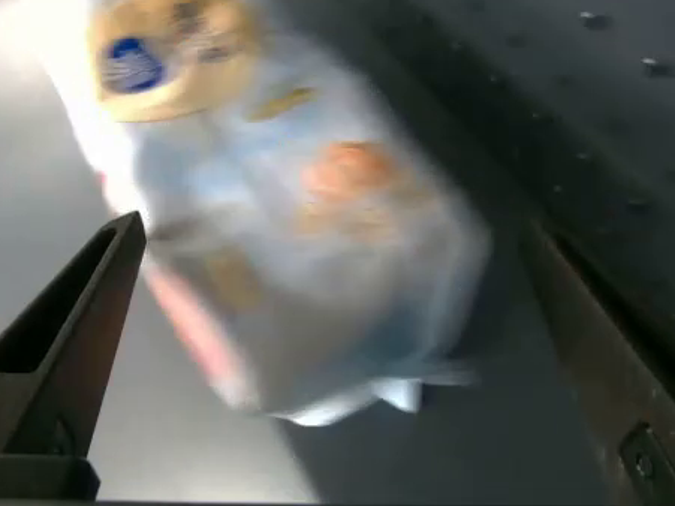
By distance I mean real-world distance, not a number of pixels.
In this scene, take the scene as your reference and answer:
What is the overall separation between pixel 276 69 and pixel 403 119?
121 millimetres

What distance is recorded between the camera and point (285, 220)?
0.127 m

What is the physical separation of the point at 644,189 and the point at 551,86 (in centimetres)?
5.0

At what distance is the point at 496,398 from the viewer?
0.201 m

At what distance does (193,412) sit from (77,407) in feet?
0.403

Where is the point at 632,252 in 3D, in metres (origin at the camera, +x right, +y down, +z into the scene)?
(0.112, 0.000, 0.202)

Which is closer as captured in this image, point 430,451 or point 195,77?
point 195,77

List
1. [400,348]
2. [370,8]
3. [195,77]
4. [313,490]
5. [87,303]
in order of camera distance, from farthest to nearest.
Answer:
[370,8] > [313,490] > [195,77] > [400,348] > [87,303]

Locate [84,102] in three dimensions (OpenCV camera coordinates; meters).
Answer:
(-0.077, -0.046, 0.144)

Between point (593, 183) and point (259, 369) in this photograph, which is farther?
point (593, 183)

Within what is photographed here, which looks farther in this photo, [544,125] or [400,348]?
[544,125]

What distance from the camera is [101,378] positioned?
0.322 feet

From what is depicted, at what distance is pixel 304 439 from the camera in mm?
198

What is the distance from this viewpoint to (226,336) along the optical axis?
0.114m

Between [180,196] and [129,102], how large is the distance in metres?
0.037

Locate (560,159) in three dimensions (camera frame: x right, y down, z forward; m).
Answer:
(0.089, -0.038, 0.210)

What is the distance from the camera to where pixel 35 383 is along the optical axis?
0.074m

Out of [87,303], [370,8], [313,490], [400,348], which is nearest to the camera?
[87,303]

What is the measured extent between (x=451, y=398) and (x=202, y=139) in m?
0.138

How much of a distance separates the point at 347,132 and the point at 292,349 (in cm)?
6.2

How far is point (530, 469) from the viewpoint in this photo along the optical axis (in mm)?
192

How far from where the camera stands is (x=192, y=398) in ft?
0.676

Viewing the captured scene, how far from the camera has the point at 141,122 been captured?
14.1cm
